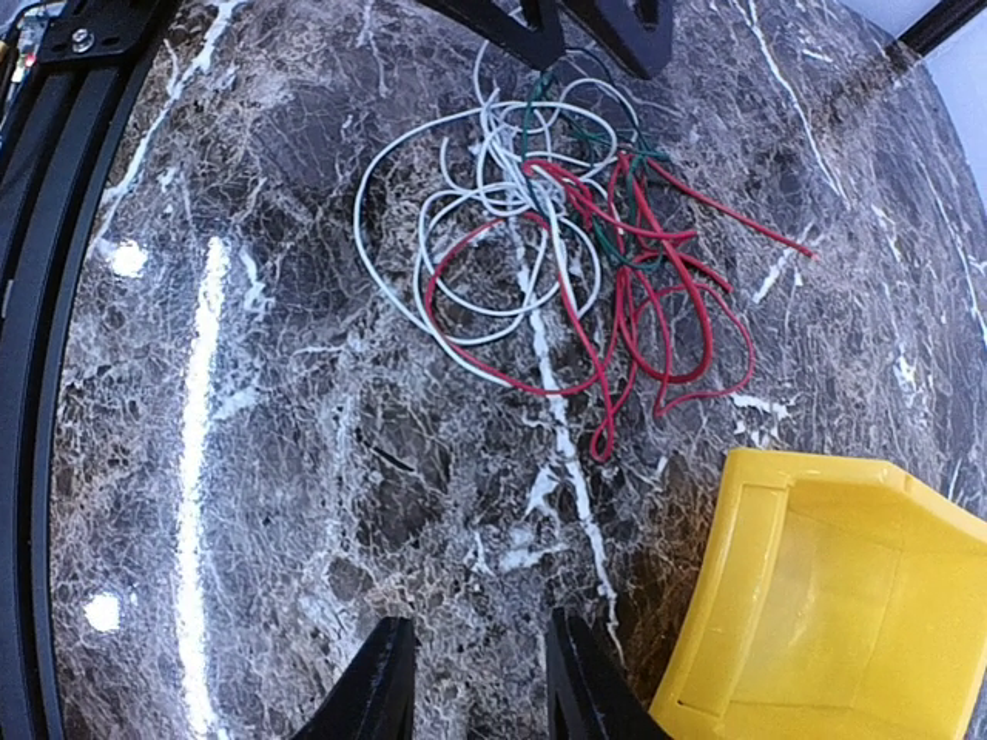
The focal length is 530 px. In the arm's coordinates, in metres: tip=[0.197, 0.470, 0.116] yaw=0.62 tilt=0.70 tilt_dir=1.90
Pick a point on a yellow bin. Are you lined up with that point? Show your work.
Yellow bin: at (838, 617)
Going straight down, the gripper lands at: (421, 566)
Error right in the image ≈ 0.220 m
Error up in the image ≈ -0.054 m
Image right, in the arm's axes = (cos(yaw), sin(yaw)) = (cos(0.62), sin(0.62)) = (0.814, 0.581)
Image up, in the arm's axes = (-sin(yaw), cos(yaw)) = (-0.581, 0.814)
Move = error right · image right + error up · image up = 0.220 · (0.814, 0.581) + (-0.054) · (-0.581, 0.814) = (0.210, 0.084) m
Target = tip + move = (0.197, 0.470) + (0.210, 0.084) = (0.407, 0.554) m
Length of the move = √(0.210² + 0.084²) = 0.226 m
Lined up (within 0.02 m)? 0.226 ≥ 0.02, so no
